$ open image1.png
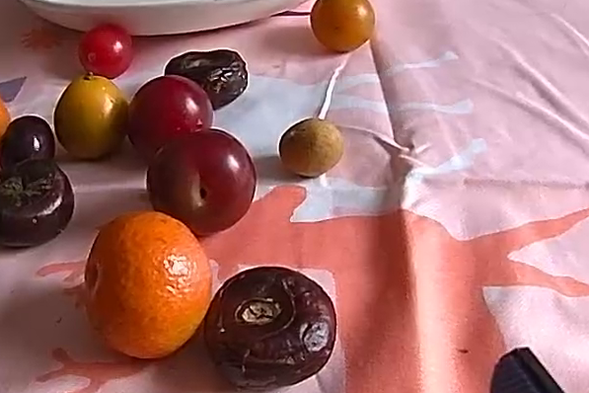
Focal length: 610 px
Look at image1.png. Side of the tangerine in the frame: left.
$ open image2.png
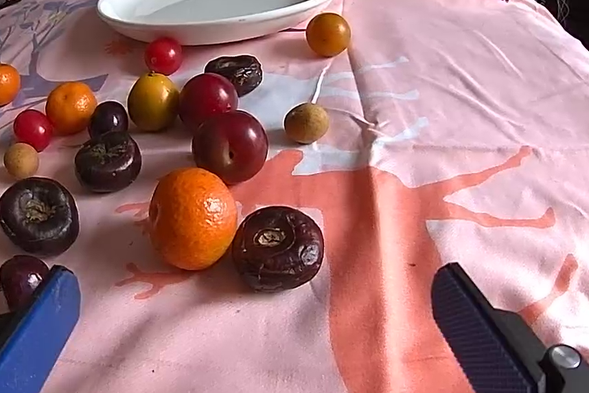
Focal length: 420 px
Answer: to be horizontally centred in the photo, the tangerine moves right.
